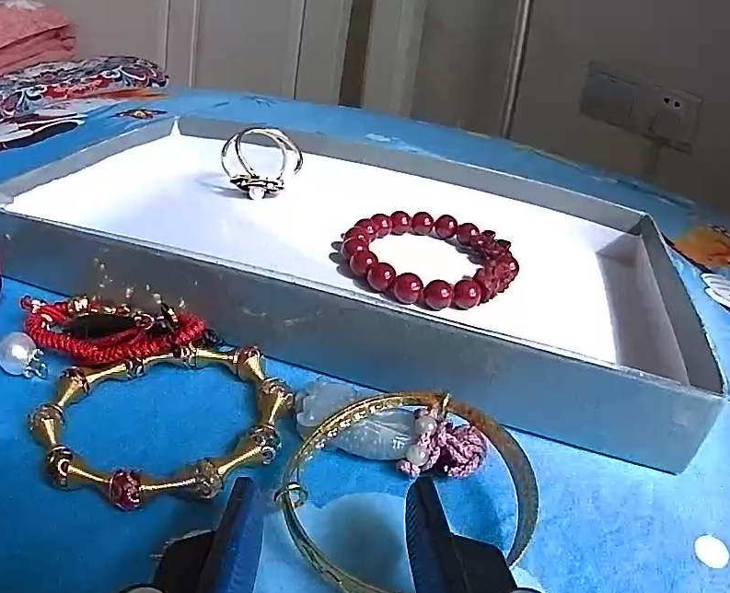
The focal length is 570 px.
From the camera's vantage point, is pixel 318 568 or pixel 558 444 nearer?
pixel 318 568

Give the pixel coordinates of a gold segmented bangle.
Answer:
[159, 426]

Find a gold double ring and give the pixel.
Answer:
(261, 159)

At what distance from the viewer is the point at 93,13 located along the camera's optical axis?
3.526 ft

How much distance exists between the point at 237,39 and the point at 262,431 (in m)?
0.976

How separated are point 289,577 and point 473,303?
13.6cm

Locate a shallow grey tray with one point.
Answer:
(422,384)

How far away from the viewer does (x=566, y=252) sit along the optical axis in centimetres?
28.9

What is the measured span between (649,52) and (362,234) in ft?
2.292

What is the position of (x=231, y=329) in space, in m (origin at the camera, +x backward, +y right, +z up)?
(-0.183, -0.044, -0.010)

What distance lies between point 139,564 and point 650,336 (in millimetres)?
211

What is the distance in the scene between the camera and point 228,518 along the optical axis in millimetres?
95

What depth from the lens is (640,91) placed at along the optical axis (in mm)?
732

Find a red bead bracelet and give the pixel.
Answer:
(426, 259)

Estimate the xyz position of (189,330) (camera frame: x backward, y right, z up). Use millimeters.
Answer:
(-167, -53, -10)

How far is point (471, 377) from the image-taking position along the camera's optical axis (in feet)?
0.540

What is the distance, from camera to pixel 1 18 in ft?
3.061

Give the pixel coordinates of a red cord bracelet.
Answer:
(112, 329)

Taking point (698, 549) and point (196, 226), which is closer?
point (698, 549)

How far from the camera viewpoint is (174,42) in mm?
1014

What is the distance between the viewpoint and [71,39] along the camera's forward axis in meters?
1.115

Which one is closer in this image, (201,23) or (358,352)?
(358,352)

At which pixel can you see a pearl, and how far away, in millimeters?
(15, 354), 156 millimeters
